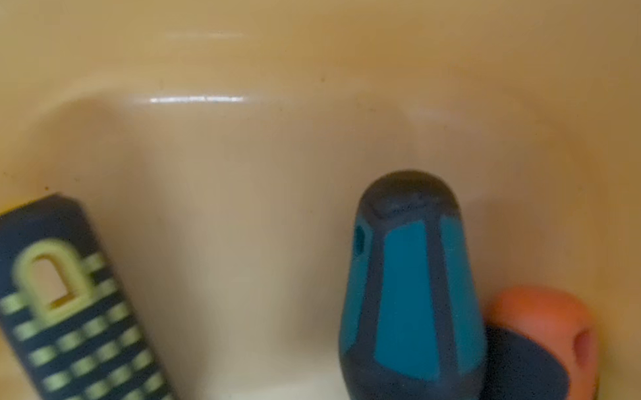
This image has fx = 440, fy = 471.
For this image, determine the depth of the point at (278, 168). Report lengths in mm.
110 mm
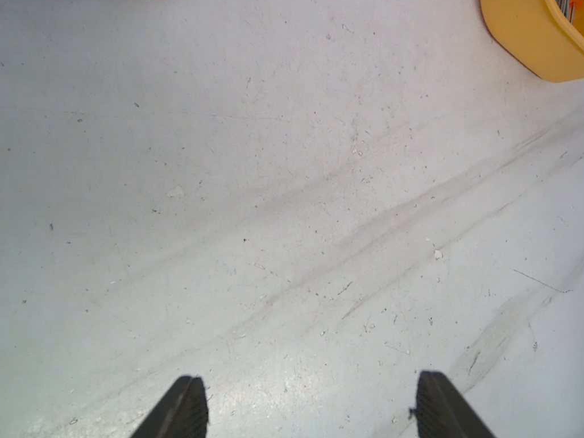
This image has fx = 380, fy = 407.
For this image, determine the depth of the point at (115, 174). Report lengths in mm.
196 mm
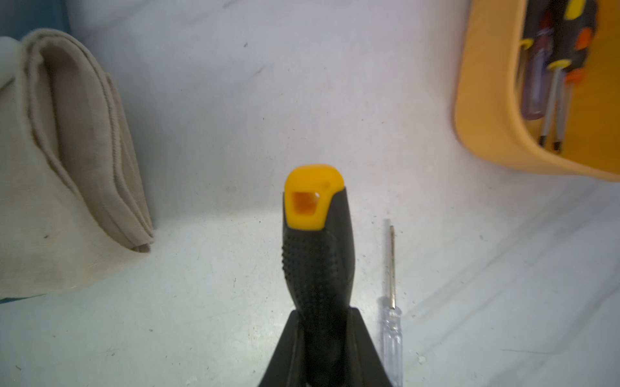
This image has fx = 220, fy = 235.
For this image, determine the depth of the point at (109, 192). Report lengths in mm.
126 mm
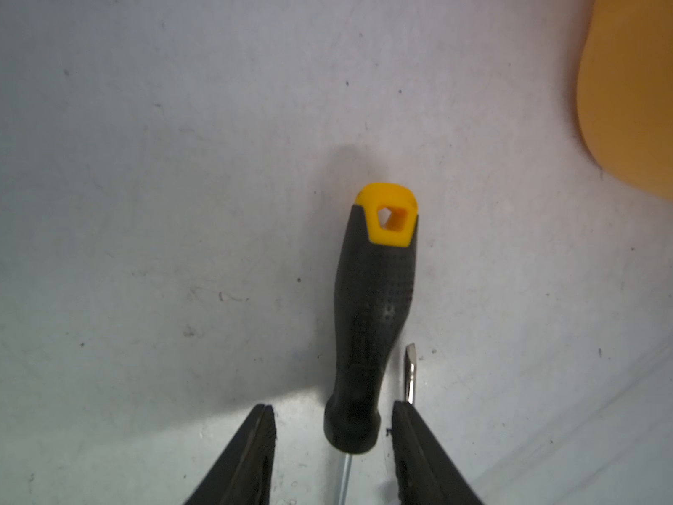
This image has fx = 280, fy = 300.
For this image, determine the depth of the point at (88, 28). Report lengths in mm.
75 mm
